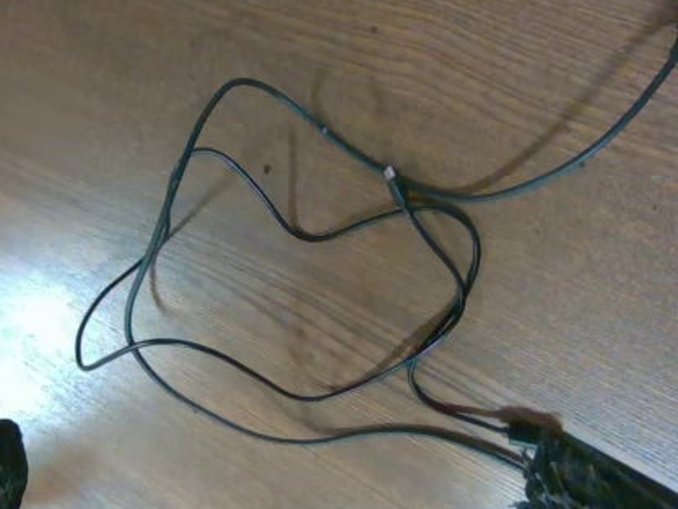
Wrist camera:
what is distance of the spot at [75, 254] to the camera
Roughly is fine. 39 cm
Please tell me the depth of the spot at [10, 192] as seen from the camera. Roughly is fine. 40 cm
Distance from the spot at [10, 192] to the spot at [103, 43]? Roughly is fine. 15 cm
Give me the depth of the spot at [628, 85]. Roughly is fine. 28 cm
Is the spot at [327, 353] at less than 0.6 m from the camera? yes
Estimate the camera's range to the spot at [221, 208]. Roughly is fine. 35 cm
